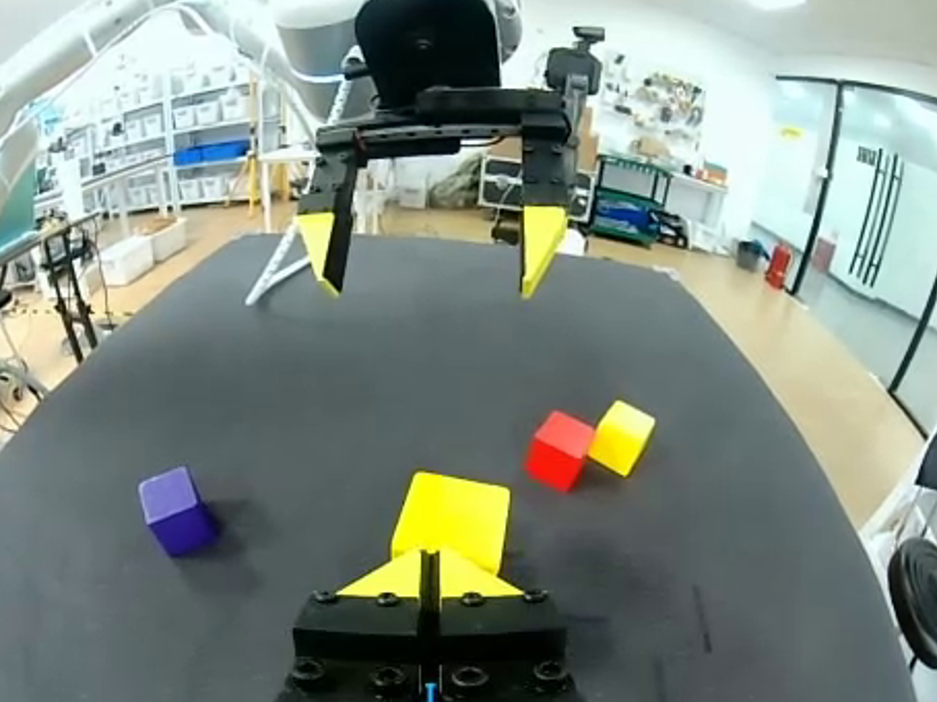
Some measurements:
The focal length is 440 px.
Operator: What's the red cube at 560,449's width (centimetres)?
Robot: Around 3.1 cm.
Operator: how far away is the red cube at 560,449 from the camera in this shot
Use centimetres.
Robot: Around 23.8 cm.
Operator: What distance is the yellow cube at 624,430 from the camera at (centimetres)?
Robot: Around 25.1 cm.
